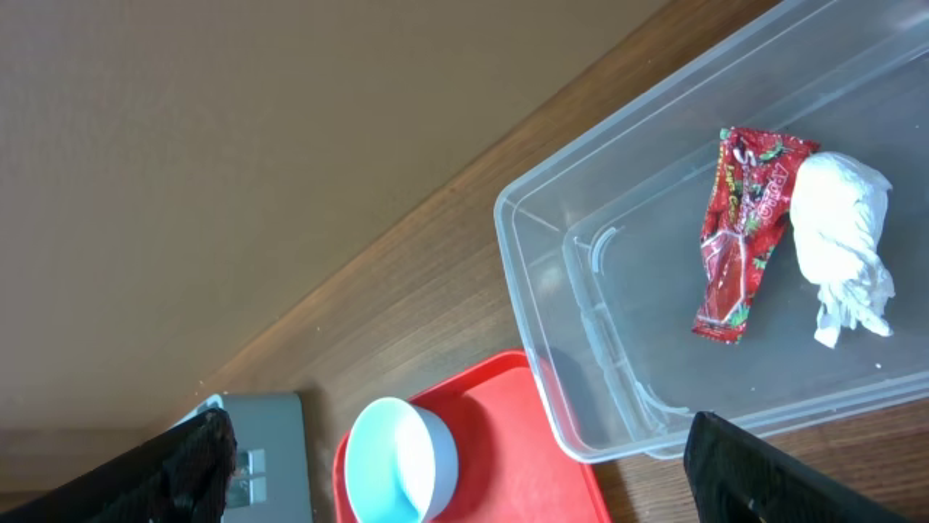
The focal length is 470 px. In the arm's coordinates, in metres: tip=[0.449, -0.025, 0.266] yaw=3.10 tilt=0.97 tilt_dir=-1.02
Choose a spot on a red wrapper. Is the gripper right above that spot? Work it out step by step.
Red wrapper: pixel (762, 157)
Spot straight below the gripper: (734, 425)
Gap right in the picture: about 0.047 m
Gap up in the picture: about 0.160 m
Picture right, in the arm's axes = (cos(yaw), sin(yaw)) = (cos(3.10), sin(3.10)) = (-0.999, 0.042)
Picture up, in the arm's axes = (-sin(yaw), cos(yaw)) = (-0.042, -0.999)
Move = gap right * picture right + gap up * picture up = 0.047 * (-0.999, 0.042) + 0.160 * (-0.042, -0.999) = (-0.054, -0.158) m
Target = tip + move = (0.449, -0.025) + (-0.054, -0.158) = (0.395, -0.183) m
Distance to move = sqrt((-0.054)^2 + (-0.158)^2) = 0.167 m
Lined up (within 0.02 m)? 0.167 >= 0.02, so no
